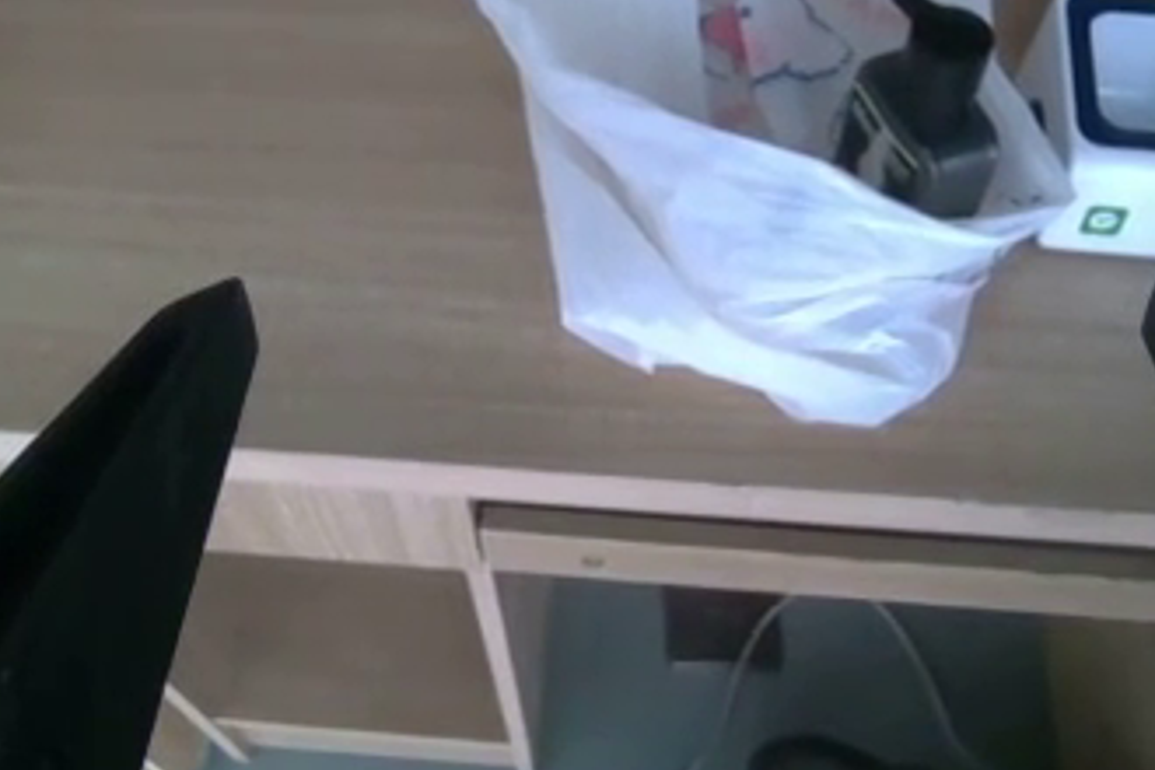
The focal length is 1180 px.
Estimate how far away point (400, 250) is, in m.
0.537
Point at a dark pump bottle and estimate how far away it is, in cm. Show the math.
Position in the image: (918, 141)
Endpoints: (858, 72), (995, 134)
Size in the image = sqrt((995 - 858)**2 + (134 - 72)**2) = 150 px
Real size ~ 5.9 cm
Depth = focal length * real size / size in the image = 1180 * 5.9 / 150 = 46.4 cm
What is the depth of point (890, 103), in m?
0.456
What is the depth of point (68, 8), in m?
0.627
